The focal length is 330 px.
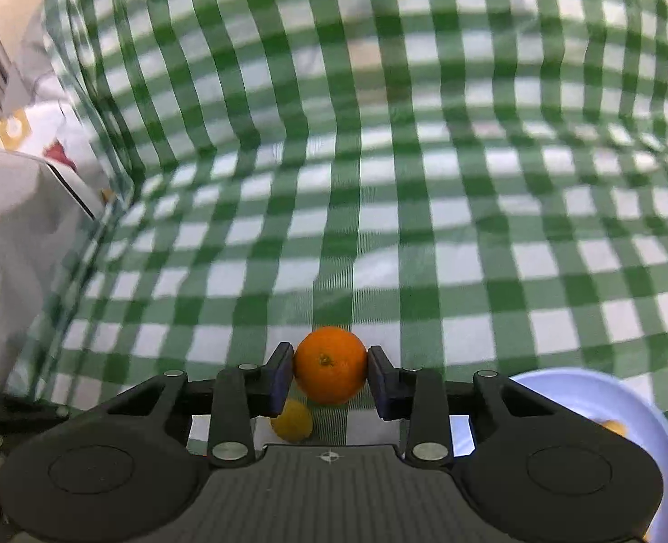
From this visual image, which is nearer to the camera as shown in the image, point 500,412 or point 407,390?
point 500,412

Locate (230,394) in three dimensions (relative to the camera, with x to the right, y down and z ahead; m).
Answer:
(-0.026, 0.031, 0.079)

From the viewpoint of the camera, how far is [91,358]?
0.808ft

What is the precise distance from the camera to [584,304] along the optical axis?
0.190m

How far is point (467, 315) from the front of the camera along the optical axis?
0.211 metres

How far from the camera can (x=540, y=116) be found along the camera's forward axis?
309mm

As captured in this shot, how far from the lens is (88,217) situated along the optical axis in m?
0.350

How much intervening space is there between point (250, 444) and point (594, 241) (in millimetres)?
281

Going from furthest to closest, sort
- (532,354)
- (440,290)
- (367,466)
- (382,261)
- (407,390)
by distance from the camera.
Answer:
(382,261) → (440,290) → (532,354) → (407,390) → (367,466)

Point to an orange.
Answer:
[330,365]

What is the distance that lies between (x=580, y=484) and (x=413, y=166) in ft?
0.971

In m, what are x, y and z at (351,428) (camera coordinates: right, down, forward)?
(0.011, 0.095, 0.190)

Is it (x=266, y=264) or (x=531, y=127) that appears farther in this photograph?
(x=531, y=127)

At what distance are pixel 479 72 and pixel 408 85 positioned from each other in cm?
8.2

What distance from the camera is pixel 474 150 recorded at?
0.294 meters

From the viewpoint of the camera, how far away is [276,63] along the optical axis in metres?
0.317

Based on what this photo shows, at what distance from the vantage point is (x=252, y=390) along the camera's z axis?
0.299 ft

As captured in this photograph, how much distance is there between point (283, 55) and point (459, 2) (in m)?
0.198
